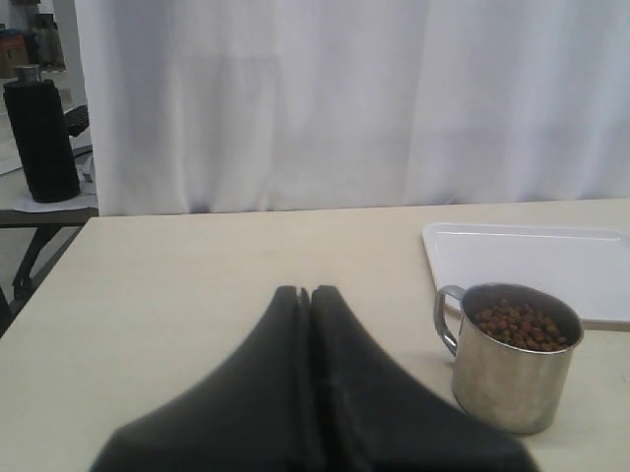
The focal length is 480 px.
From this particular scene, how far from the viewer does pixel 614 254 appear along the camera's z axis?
58.8cm

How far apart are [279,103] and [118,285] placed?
0.298 meters

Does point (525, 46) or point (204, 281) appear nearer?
point (204, 281)

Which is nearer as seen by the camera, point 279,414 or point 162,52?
point 279,414

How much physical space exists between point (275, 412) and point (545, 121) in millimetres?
727

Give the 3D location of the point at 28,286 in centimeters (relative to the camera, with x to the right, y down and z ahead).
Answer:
(-53.4, 13.6, 91.6)

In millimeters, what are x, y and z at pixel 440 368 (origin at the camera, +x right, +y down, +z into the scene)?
(107, 130, 411)

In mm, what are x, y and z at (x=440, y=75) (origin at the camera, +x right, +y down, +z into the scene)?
(168, -183, 643)

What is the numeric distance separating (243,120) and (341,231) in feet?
0.644

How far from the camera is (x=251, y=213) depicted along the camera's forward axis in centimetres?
69.9

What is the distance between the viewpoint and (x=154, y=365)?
1.361 feet

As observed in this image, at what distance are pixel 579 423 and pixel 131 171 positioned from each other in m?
0.575

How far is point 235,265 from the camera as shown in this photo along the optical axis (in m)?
0.564

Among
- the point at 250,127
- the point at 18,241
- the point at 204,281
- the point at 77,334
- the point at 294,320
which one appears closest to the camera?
the point at 294,320

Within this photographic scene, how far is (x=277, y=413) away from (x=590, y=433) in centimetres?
37.9

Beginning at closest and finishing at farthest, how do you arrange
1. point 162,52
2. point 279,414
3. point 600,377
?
point 279,414 → point 600,377 → point 162,52

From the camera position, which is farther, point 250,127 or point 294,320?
point 250,127

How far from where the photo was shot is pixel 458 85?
2.139 ft

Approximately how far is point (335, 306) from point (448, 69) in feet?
1.973

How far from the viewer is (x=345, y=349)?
0.281 feet

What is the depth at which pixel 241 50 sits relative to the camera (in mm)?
602

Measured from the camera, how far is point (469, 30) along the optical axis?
62.2 cm

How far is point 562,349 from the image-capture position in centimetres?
31.9
